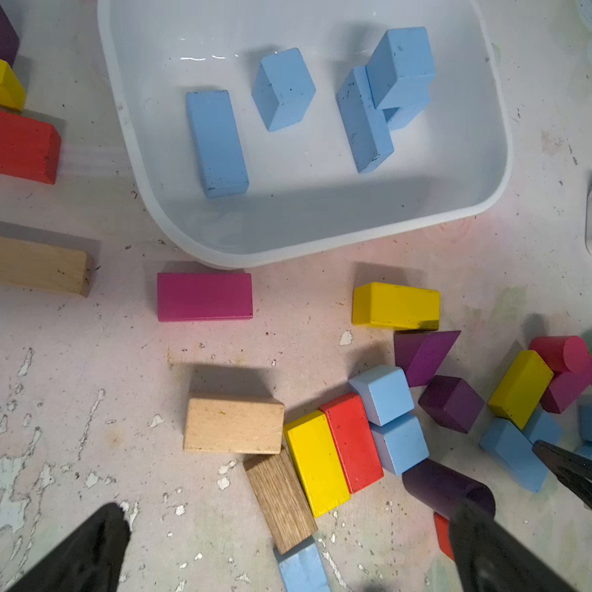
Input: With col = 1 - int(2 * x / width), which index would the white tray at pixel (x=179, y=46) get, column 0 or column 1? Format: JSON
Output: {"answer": "column 1"}
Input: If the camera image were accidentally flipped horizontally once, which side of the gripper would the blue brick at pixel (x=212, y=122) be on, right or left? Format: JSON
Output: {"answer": "right"}
